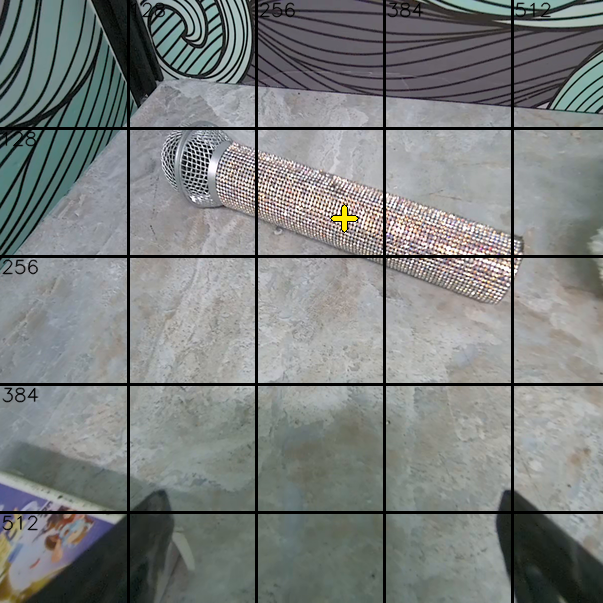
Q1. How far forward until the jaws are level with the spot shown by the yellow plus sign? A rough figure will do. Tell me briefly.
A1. 14 cm.

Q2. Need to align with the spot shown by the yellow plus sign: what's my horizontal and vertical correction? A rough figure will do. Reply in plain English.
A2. 1 cm to the right and 4 cm up in the tool frame.

